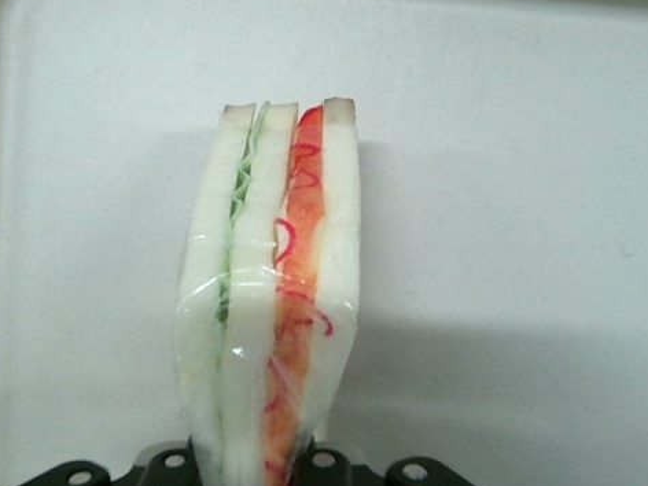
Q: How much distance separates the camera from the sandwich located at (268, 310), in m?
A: 0.12
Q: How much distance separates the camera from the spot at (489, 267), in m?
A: 0.23
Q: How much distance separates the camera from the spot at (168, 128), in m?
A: 0.22
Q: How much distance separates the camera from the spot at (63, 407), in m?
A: 0.22
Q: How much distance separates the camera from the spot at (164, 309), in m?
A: 0.22
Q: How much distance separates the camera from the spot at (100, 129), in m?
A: 0.22
